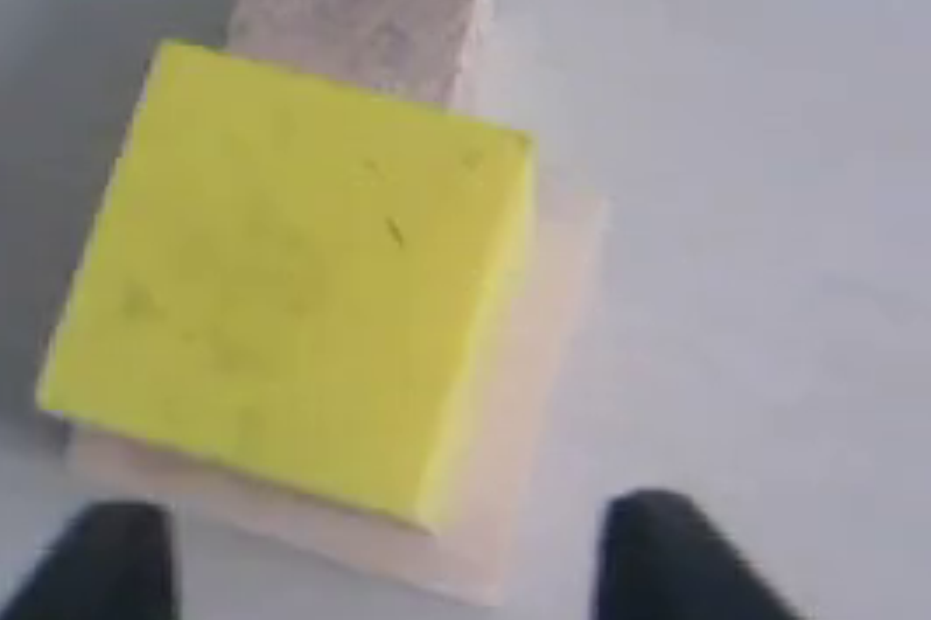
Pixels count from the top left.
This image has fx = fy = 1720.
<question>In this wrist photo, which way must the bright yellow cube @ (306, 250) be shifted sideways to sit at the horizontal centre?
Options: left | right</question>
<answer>right</answer>
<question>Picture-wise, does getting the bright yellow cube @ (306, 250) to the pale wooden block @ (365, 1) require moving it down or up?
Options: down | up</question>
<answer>up</answer>
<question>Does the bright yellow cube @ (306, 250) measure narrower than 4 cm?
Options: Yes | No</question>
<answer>No</answer>
